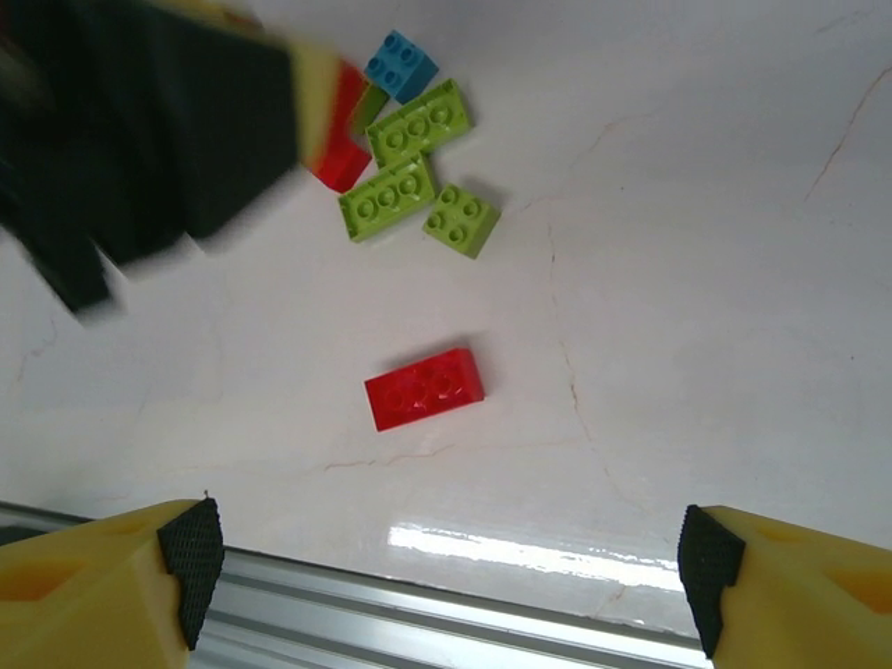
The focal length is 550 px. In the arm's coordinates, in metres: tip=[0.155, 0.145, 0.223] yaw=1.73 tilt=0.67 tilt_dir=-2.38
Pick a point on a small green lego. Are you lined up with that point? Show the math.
Small green lego: pixel (463, 219)
Spot straight below the gripper: (615, 424)
Gap right in the picture ≈ -0.078 m
Gap up in the picture ≈ 0.113 m
Picture right, in the arm's axes = (cos(yaw), sin(yaw)) = (cos(1.73), sin(1.73)) = (-0.159, 0.987)
Picture up, in the arm's axes = (-sin(yaw), cos(yaw)) = (-0.987, -0.159)
Move = gap right * picture right + gap up * picture up = -0.078 * (-0.159, 0.987) + 0.113 * (-0.987, -0.159) = (-0.099, -0.095) m
Target = tip + move = (0.155, 0.145) + (-0.099, -0.095) = (0.056, 0.050) m
Length of the move = sqrt((-0.099)^2 + (-0.095)^2) = 0.137 m
Lined up (within 0.02 m)? 0.137 >= 0.02, so no
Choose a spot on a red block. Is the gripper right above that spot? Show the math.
Red block: pixel (438, 383)
Spot straight below the gripper: (615, 424)
Gap right in the picture ≈ -0.094 m
Gap up in the picture ≈ 0.020 m
Picture right, in the arm's axes = (cos(yaw), sin(yaw)) = (cos(1.73), sin(1.73)) = (-0.159, 0.987)
Picture up, in the arm's axes = (-sin(yaw), cos(yaw)) = (-0.987, -0.159)
Move = gap right * picture right + gap up * picture up = -0.094 * (-0.159, 0.987) + 0.020 * (-0.987, -0.159) = (-0.005, -0.096) m
Target = tip + move = (0.155, 0.145) + (-0.005, -0.096) = (0.150, 0.049) m
Length of the move = sqrt((-0.005)^2 + (-0.096)^2) = 0.096 m
Lined up (within 0.02 m)? 0.096 >= 0.02, so no
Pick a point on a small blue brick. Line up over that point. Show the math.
Small blue brick: pixel (400, 68)
Spot straight below the gripper: (615, 424)
Gap right in the picture ≈ -0.118 m
Gap up in the picture ≈ 0.209 m
Picture right, in the arm's axes = (cos(yaw), sin(yaw)) = (cos(1.73), sin(1.73)) = (-0.159, 0.987)
Picture up, in the arm's axes = (-sin(yaw), cos(yaw)) = (-0.987, -0.159)
Move = gap right * picture right + gap up * picture up = -0.118 * (-0.159, 0.987) + 0.209 * (-0.987, -0.159) = (-0.188, -0.150) m
Target = tip + move = (0.155, 0.145) + (-0.188, -0.150) = (-0.033, -0.005) m
Length of the move = sqrt((-0.188)^2 + (-0.150)^2) = 0.241 m
Already lined up (within 0.02 m)? 0.241 >= 0.02, so no
